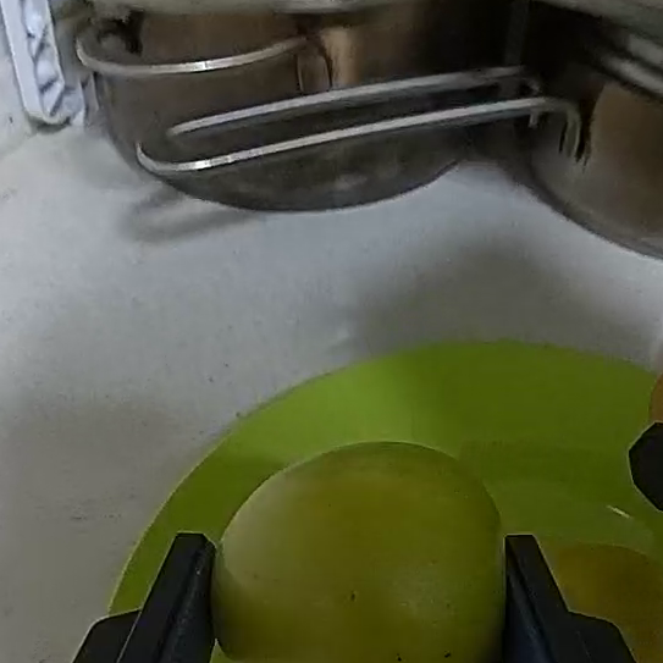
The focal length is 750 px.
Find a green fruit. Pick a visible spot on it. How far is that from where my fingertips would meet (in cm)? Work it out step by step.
Where the fingertips would meet: pixel (352, 557), depth: about 13.1 cm
Green fruit: pixel (358, 581), depth: about 9.7 cm
Forward = object depth - fingertip depth = 9.7 - 13.1 = -3.4 cm
Right of the fingertips: about 0.1 cm
Down from the fingertips: about -0.5 cm
Straight-line distance = sqrt(forward^2 + right^2 + down^2) = sqrt((-3.4)^2 + 0.1^2 + (-0.5)^2) = 3.4 cm
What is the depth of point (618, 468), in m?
0.220
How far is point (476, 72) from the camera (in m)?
0.270
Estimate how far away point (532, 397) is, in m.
0.231
